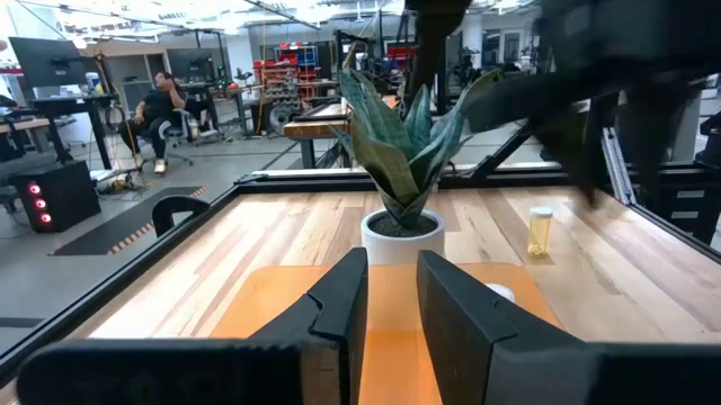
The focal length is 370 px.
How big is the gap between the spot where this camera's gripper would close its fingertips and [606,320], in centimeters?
38.0

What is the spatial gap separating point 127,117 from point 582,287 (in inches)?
200.60

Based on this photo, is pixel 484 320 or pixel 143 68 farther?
pixel 143 68

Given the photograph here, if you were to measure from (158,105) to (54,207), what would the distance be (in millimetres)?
1681

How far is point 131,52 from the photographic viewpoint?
15.140 feet

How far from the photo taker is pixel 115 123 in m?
4.177

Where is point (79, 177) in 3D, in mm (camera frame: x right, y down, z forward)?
(-2556, -266, 3249)

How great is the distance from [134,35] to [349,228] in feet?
18.123

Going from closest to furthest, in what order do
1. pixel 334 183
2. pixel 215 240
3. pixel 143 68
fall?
pixel 215 240
pixel 334 183
pixel 143 68

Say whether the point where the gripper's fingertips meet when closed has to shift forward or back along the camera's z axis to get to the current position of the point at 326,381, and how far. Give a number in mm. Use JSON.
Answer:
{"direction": "back", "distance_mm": 58}

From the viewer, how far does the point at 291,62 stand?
4.665 m

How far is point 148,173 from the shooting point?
427.3cm

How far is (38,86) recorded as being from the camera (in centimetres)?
328.8

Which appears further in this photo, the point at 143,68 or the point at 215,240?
the point at 143,68

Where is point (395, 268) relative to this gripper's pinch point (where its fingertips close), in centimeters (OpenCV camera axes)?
(2.1, 4.0, 24.0)

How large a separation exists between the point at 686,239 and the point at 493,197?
1.017ft

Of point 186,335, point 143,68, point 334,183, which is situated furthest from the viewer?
point 143,68

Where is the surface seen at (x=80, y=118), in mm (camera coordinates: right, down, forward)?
(-3064, -954, 3909)

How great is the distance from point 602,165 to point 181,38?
5.480m

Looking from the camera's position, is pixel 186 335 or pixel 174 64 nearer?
pixel 186 335

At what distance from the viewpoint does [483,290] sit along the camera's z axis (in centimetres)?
7.9

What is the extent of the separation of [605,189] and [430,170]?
60.3 cm

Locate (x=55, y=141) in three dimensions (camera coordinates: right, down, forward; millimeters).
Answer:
(-2837, -605, 3327)

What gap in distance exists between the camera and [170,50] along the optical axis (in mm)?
4861

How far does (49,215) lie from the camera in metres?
3.004

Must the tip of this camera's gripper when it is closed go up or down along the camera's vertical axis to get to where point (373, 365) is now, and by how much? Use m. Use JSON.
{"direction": "down", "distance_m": 0.127}

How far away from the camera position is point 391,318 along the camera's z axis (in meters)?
0.369
